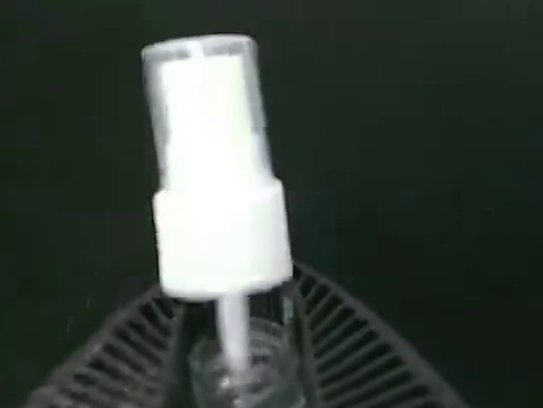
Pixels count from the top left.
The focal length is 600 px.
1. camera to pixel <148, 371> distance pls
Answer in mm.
98mm
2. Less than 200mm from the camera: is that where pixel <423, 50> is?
no
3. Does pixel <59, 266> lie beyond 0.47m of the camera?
no
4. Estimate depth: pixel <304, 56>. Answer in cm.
30.9cm
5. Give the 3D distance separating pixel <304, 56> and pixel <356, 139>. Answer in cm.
6.1cm
